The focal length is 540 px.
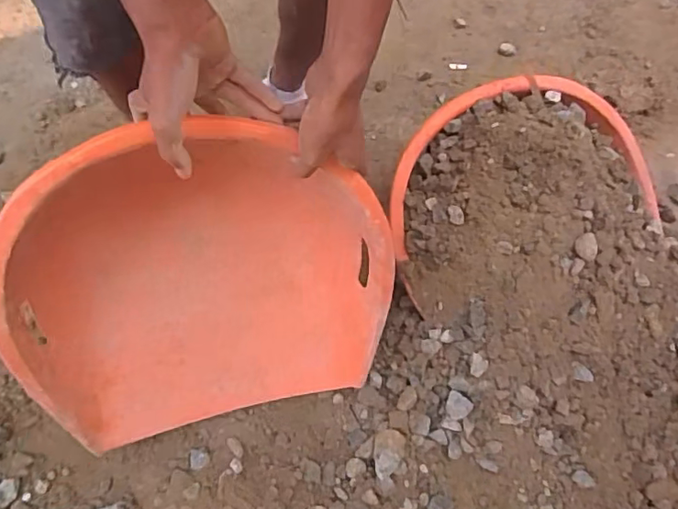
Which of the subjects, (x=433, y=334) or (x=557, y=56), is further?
(x=557, y=56)

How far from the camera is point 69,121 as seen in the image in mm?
1008

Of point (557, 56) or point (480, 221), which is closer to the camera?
point (480, 221)

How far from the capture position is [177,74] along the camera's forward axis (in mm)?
411

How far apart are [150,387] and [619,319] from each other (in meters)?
0.681

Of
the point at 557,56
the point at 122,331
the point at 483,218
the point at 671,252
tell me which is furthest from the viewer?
the point at 557,56

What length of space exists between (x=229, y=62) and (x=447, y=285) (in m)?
0.451

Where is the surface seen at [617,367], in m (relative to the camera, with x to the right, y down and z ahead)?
(0.414, 0.168, 0.805)

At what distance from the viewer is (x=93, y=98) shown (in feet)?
3.344

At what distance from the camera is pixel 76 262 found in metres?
0.613

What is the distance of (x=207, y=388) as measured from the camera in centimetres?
74.7

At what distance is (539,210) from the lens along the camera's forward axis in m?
0.770

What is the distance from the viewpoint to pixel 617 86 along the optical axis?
108.2cm

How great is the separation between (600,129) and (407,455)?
602 mm

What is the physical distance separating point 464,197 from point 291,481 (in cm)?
46.1

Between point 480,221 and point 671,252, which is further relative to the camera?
point 671,252

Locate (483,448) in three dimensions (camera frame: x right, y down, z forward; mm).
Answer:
(204, 273, 763)

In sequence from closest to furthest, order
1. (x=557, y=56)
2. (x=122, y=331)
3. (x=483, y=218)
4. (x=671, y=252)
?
(x=122, y=331) < (x=483, y=218) < (x=671, y=252) < (x=557, y=56)

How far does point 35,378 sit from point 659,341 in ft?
2.827

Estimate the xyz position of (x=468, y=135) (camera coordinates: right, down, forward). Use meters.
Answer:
(0.193, -0.177, 0.810)

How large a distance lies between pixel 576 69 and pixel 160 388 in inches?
39.02

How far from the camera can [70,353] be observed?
2.146 ft

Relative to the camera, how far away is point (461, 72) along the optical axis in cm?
110.5
